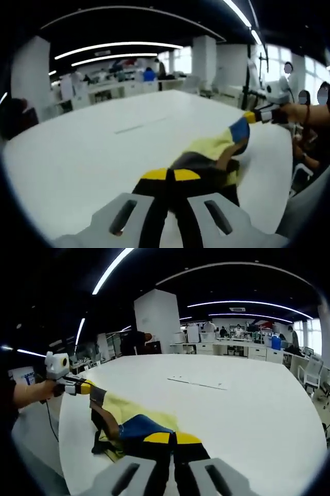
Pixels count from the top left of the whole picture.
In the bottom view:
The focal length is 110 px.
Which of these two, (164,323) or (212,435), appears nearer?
(212,435)

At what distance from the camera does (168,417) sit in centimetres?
26.3

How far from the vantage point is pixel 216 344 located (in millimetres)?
2052

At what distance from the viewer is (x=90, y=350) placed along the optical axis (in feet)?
14.968

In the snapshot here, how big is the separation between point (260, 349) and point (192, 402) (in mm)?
2100

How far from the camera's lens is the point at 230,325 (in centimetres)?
481.2

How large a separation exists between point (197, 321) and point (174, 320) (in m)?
3.271

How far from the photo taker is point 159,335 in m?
2.784

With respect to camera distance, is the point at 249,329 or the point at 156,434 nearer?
the point at 156,434

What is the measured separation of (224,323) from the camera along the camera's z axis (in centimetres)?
495.8

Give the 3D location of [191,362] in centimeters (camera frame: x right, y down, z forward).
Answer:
(15.9, -13.2, 78.8)

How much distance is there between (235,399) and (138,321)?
3543 mm

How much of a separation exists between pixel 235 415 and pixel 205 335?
2.265 meters

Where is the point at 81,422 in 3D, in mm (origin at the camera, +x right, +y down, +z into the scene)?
(-327, 150, 278)

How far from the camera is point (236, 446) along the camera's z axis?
164 millimetres

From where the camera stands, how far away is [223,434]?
204 mm
